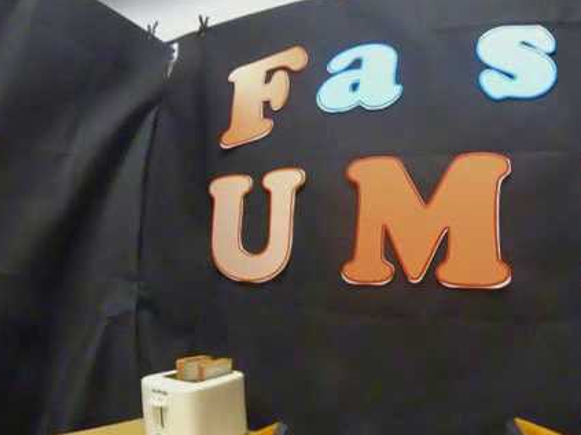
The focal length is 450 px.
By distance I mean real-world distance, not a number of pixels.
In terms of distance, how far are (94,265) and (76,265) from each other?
57mm

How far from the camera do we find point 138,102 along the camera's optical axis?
145.9 cm

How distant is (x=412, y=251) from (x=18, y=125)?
1.087 meters

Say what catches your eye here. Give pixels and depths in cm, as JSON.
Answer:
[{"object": "white toaster", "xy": [194, 410], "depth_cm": 66.9}]

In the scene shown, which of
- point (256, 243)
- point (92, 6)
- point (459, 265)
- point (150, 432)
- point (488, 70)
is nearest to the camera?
point (150, 432)

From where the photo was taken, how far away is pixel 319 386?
2.974 feet

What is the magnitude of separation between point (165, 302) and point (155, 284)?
71mm

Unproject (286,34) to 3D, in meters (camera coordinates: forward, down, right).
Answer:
(1.374, -0.684, -0.042)

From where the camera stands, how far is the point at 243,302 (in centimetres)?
108.0

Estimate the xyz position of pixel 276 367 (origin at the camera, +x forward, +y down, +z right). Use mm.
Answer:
(978, 387, -43)

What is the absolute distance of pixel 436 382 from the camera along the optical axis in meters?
0.779

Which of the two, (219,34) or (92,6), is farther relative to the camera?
(219,34)

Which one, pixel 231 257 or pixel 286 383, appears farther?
pixel 231 257

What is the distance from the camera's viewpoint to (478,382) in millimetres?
735

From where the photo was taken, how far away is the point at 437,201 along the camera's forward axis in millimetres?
881

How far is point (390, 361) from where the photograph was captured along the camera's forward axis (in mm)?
840

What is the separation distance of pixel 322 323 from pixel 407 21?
3.137 feet

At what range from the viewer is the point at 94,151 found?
1.268m
